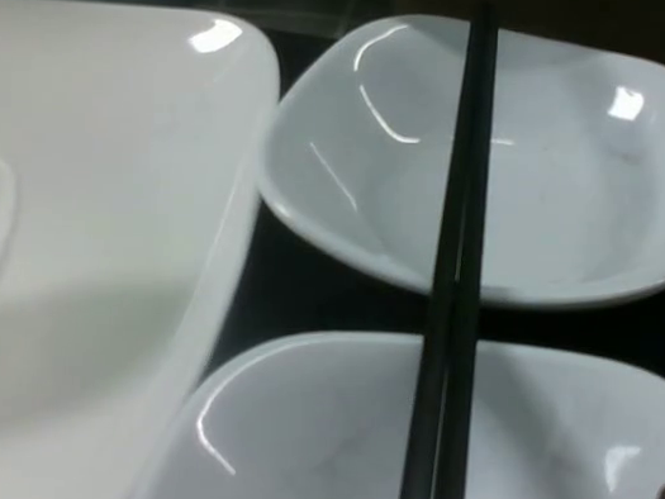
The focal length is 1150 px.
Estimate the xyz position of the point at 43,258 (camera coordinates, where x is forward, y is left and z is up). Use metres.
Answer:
(0.315, 0.078, -0.003)

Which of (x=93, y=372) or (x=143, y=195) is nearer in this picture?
(x=93, y=372)

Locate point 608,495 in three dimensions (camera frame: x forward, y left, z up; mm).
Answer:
(242, -59, -53)

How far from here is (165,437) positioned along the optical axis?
0.246 m

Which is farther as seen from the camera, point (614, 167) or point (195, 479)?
point (614, 167)

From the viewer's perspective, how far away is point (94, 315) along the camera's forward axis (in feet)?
0.973

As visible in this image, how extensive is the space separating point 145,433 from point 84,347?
0.148ft

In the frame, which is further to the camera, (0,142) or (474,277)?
(0,142)

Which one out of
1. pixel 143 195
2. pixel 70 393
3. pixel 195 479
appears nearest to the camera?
pixel 195 479

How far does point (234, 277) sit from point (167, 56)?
0.110m

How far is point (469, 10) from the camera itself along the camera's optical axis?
0.398 m

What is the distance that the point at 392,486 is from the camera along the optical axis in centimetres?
25.7

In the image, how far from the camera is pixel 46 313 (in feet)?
0.977

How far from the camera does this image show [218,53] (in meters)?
0.365

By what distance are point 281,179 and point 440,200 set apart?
2.17 inches

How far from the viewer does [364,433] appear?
259 mm

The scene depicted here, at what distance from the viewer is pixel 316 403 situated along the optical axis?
0.257m

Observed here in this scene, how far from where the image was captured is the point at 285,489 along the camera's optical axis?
0.823 ft

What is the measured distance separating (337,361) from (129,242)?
0.283 feet

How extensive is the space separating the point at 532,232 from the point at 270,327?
8.3 cm

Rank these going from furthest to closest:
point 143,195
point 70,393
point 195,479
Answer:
1. point 143,195
2. point 70,393
3. point 195,479

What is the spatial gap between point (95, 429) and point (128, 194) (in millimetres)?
92

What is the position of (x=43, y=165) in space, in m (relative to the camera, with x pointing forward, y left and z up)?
(0.347, 0.085, 0.025)
